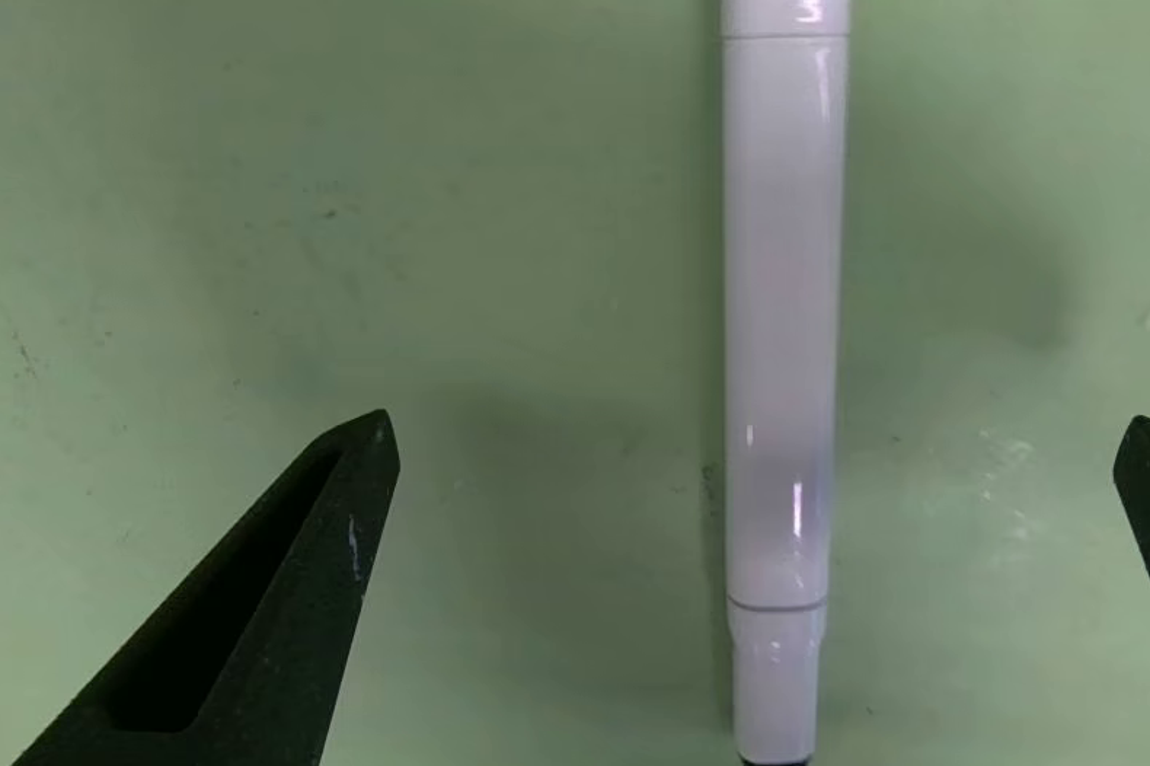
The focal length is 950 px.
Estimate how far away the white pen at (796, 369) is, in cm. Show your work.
Real size ≈ 1.5 cm
Edges: (725, 369), (836, 369)
Apparent size = 836 - 725 = 111 px
Depth = focal length * real size / apparent size = 950 * 1.5 / 111 = 12.8 cm
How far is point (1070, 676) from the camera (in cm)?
16.6
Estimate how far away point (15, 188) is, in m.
0.139
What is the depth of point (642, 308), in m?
0.142
